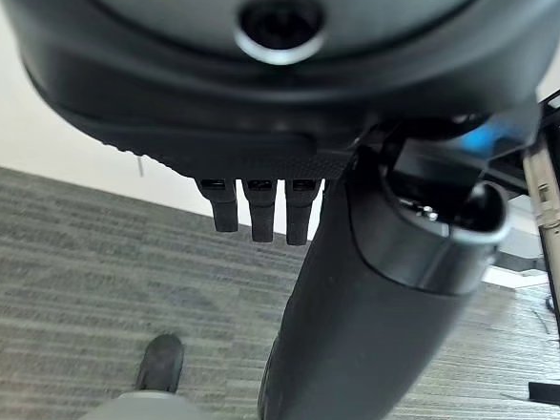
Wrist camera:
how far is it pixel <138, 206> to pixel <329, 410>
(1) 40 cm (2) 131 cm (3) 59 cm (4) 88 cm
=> 3
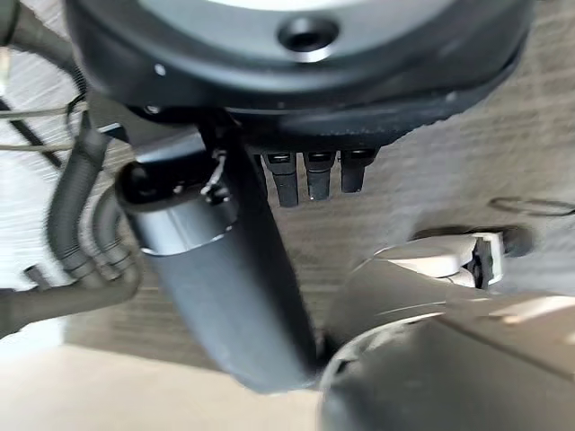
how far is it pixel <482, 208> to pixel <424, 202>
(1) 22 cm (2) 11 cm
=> 2
